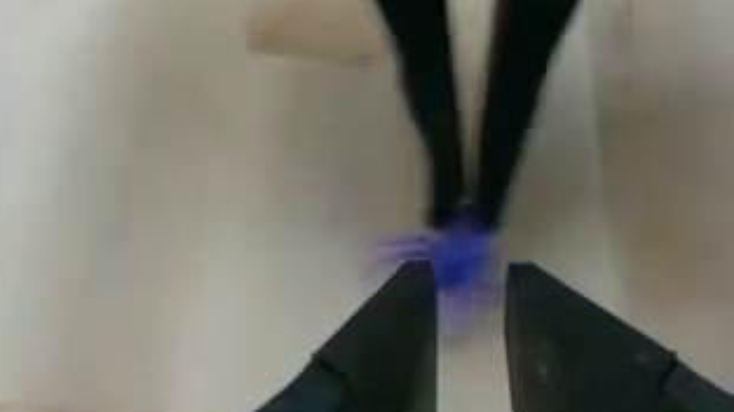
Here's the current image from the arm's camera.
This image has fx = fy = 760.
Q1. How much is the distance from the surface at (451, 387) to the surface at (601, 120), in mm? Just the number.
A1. 76

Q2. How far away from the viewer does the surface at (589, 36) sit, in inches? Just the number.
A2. 7.7

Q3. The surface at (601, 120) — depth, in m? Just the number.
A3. 0.183

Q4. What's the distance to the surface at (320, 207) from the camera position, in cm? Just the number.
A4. 17.5

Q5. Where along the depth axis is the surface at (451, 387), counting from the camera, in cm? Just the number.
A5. 15.4

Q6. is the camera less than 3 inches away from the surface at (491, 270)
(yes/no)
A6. no

